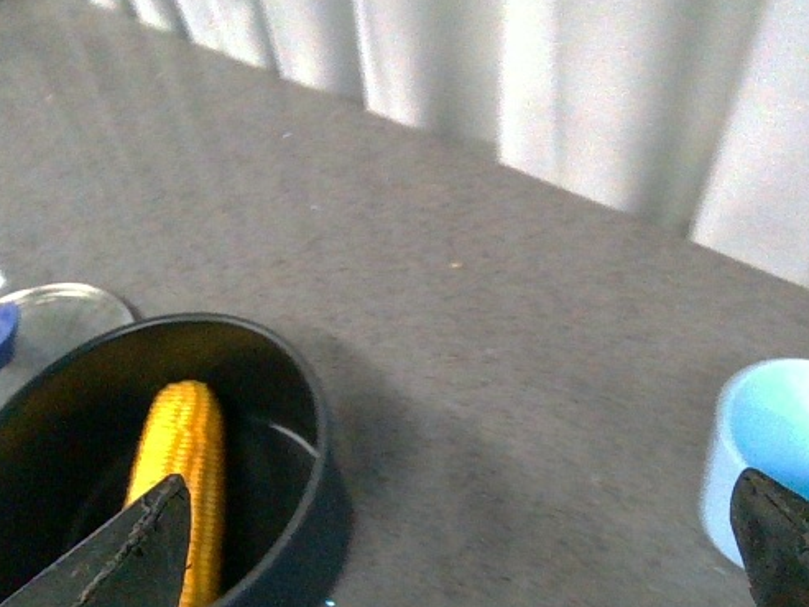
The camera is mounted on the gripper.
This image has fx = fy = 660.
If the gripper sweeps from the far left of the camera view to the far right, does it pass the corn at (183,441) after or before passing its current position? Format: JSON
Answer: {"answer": "before"}
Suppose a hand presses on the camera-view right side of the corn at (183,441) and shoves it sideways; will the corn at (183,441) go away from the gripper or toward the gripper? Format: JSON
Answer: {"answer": "away from the gripper"}
